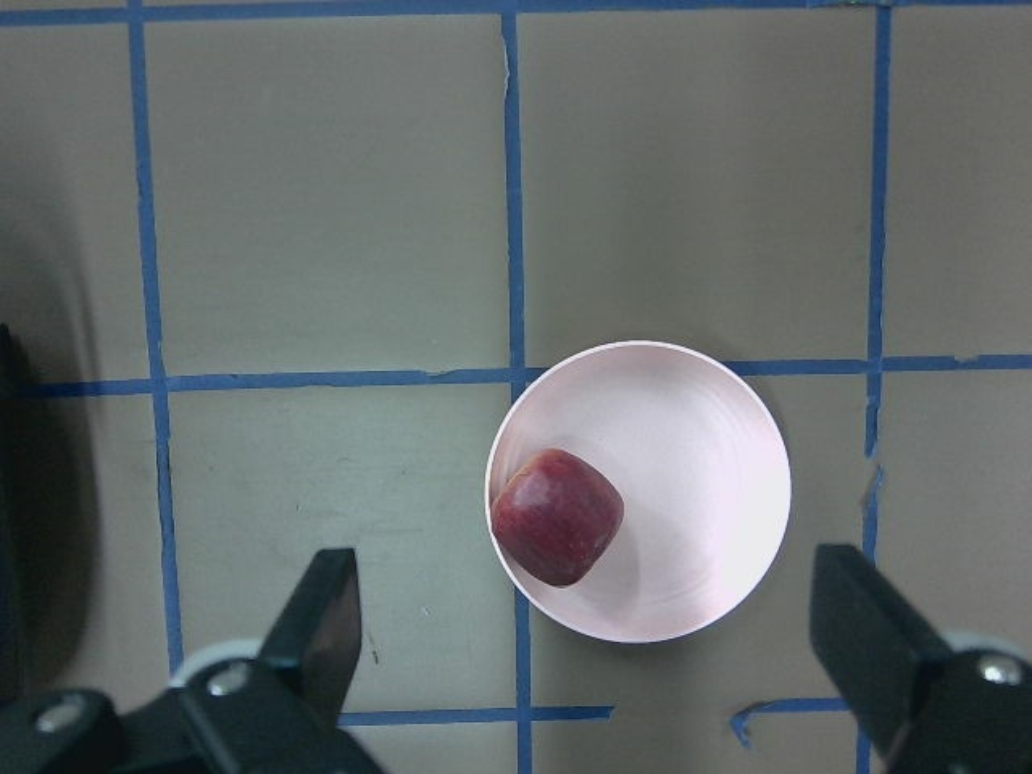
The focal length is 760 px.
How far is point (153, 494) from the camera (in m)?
0.508
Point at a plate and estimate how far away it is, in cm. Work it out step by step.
Position in the image: (694, 468)
Edges: (486, 492), (790, 492)
Size in the image = 790 − 486 = 304 px
Real size ≈ 19.6 cm
Depth = focal length × real size / size in the image = 760 × 19.6 / 304 = 49.0 cm
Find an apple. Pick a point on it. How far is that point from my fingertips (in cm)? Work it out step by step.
Where the fingertips would meet: pixel (583, 566), depth ≈ 15.9 cm
Apple: pixel (557, 516), depth ≈ 43.3 cm
Ahead = object depth − fingertip depth = 43.3 − 15.9 = 27.4 cm
Right of the fingertips ≈ 0.4 cm
Down from the fingertips ≈ 3.8 cm
Total distance = √(ahead² + right² + down²) = √(27.4² + 0.4² + 3.8²) = 27.7 cm
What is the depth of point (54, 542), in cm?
51.0
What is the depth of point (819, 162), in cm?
49.5
